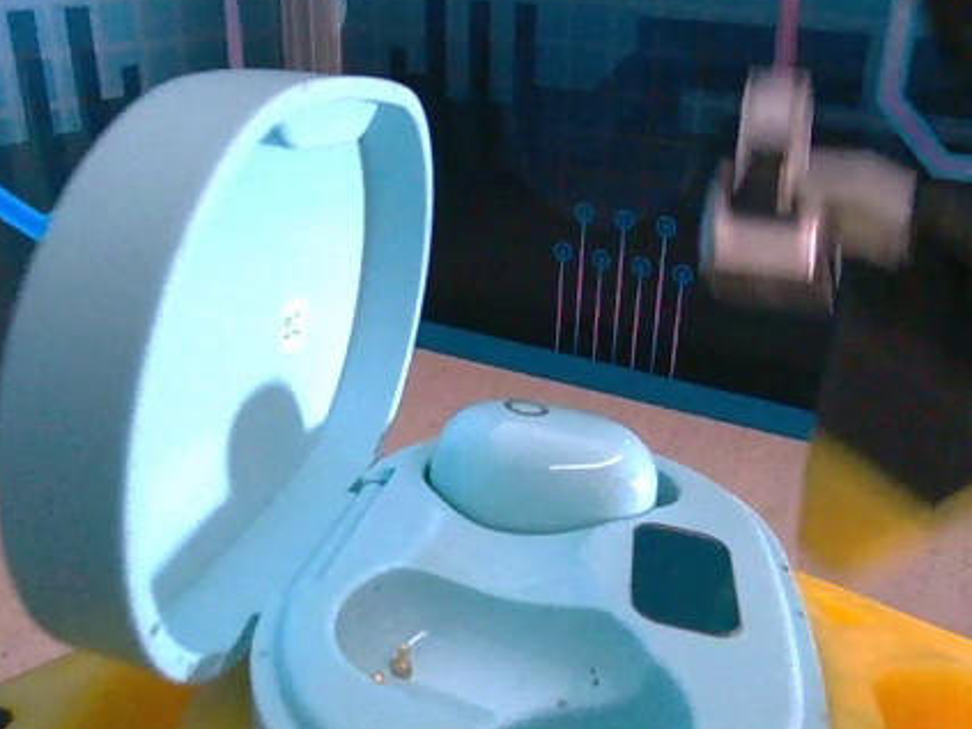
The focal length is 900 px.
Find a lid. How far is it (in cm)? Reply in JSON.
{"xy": [171, 235], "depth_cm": 6.2}
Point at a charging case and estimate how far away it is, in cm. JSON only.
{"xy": [600, 679], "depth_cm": 7.2}
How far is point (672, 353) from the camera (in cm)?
77.9
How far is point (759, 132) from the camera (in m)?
0.28
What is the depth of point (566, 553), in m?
0.08
